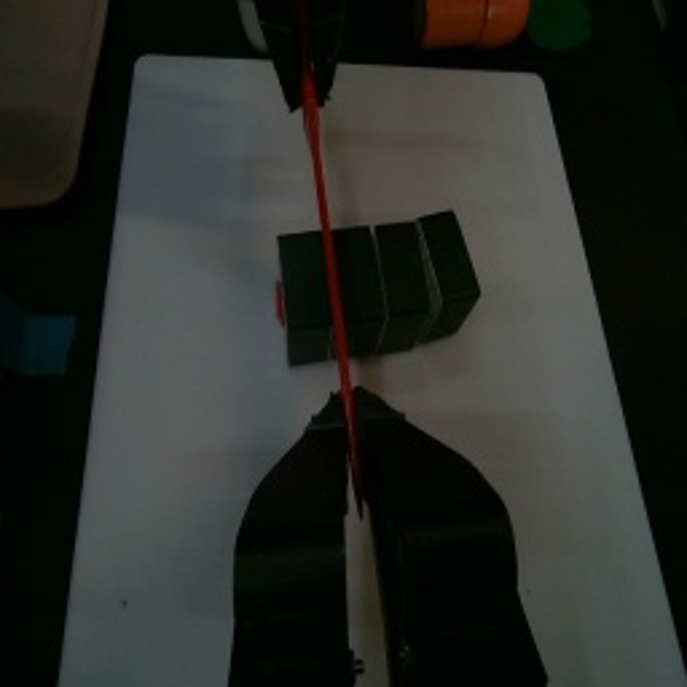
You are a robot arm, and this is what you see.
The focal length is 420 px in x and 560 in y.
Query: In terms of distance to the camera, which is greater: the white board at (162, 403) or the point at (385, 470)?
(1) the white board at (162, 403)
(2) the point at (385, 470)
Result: (1) the white board at (162, 403)
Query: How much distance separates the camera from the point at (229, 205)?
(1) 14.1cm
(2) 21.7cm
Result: (2) 21.7cm
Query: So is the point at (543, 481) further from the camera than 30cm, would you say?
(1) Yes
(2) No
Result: (2) No
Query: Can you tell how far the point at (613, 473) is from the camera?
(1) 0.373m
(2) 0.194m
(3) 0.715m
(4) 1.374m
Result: (2) 0.194m
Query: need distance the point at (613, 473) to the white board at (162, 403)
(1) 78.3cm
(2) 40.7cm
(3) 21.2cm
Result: (3) 21.2cm
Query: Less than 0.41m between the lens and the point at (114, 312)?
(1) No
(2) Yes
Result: (2) Yes
